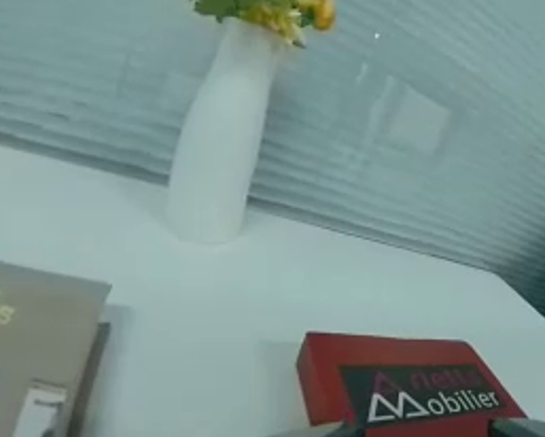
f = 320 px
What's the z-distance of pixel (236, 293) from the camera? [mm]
Depth: 322 millimetres.

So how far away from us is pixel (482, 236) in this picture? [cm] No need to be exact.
Around 60 centimetres.

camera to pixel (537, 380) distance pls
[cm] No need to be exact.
27 centimetres.

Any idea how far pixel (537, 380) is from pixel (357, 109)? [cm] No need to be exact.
49 centimetres

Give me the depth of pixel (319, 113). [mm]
I'd estimate 516 millimetres.

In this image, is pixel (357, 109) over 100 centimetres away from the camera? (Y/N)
N

